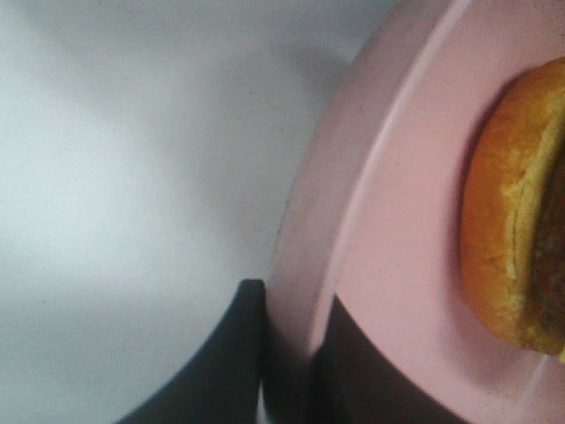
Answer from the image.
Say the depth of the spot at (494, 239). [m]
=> ~0.132 metres
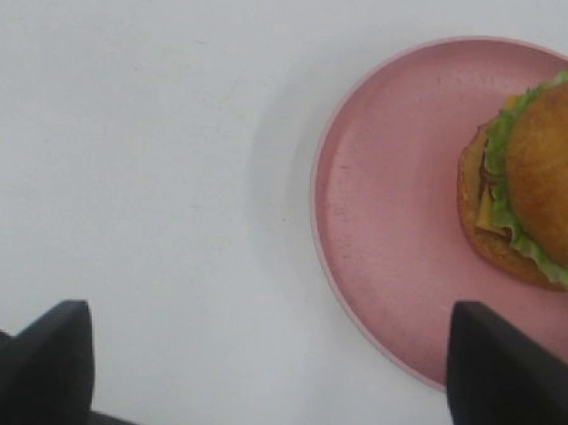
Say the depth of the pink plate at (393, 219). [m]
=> ~0.354 metres
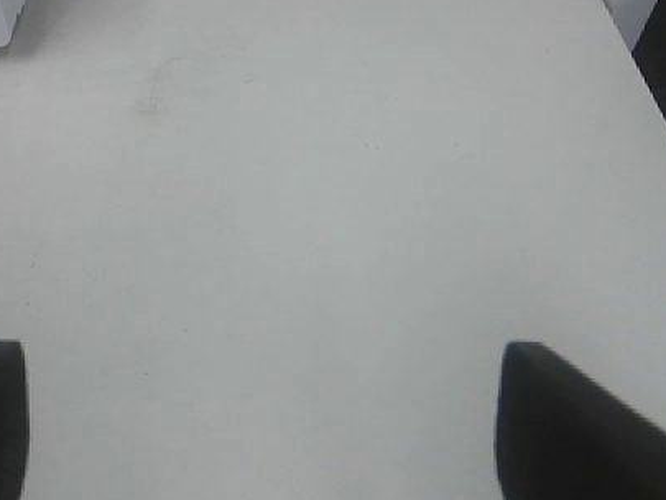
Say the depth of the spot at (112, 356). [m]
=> ~0.383 metres
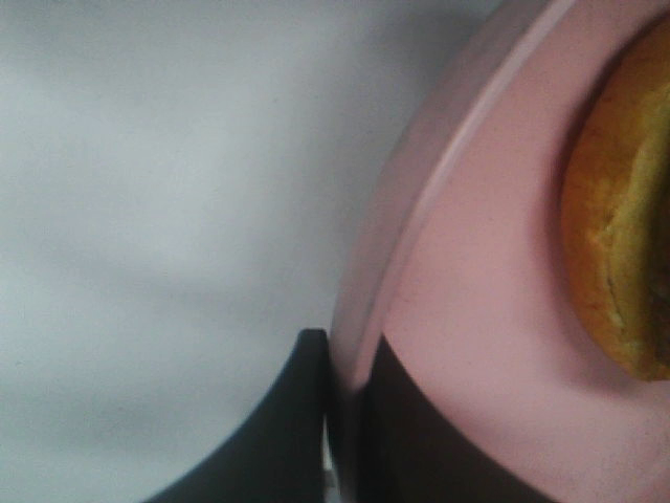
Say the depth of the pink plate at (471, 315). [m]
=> ~0.123 metres
